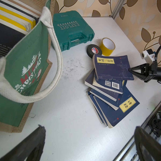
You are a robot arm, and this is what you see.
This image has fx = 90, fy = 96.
which closer to hand, the top navy book at [113, 68] or the canvas bag at [24, 77] = canvas bag
